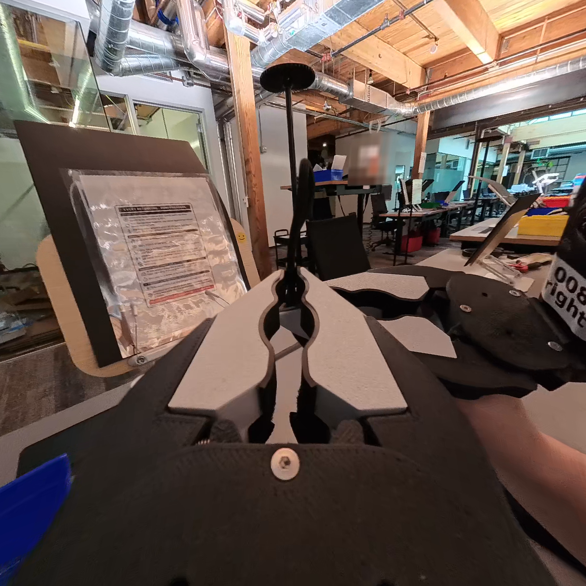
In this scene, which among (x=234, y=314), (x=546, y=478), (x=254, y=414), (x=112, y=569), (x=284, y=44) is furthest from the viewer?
(x=284, y=44)

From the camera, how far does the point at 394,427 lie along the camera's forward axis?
2.37 inches

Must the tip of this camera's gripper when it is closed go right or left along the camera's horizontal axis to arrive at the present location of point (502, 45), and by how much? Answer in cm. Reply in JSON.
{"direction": "right", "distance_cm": 366.9}

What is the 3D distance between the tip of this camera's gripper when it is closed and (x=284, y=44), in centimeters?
363.3

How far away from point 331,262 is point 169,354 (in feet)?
3.730

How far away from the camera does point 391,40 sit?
13.491 ft

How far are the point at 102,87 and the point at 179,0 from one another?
130.8 centimetres

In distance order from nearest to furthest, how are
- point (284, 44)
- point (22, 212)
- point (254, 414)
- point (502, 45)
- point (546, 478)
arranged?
point (254, 414)
point (546, 478)
point (284, 44)
point (22, 212)
point (502, 45)

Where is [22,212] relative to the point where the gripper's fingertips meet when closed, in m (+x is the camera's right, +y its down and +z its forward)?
(-4.336, -1.276, 3.792)

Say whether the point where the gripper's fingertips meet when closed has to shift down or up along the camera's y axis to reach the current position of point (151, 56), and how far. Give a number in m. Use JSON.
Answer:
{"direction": "up", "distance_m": 2.575}

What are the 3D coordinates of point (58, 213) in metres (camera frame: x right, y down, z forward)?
(-0.348, -0.118, 0.365)

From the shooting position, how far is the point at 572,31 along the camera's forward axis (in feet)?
12.160

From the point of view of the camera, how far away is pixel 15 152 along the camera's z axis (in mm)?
3886

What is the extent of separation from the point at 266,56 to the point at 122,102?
6.297 feet

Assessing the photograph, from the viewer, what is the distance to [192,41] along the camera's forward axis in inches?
96.26

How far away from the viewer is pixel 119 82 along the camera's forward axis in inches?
116.02

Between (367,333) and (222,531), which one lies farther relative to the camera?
(367,333)

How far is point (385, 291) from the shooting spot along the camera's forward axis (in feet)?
0.523

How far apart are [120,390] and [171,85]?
14.011 ft

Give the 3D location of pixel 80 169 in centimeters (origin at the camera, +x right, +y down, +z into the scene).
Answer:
(-33.6, -19.5, 38.8)

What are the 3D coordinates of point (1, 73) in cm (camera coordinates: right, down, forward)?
(-364.5, -274.1, 307.3)

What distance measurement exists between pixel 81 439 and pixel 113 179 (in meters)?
0.443

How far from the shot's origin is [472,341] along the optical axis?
0.432 ft

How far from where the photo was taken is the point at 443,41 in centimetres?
423.3

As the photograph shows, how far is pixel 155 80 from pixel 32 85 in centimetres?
191.2

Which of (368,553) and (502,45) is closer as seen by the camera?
(368,553)

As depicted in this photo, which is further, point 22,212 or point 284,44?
point 22,212
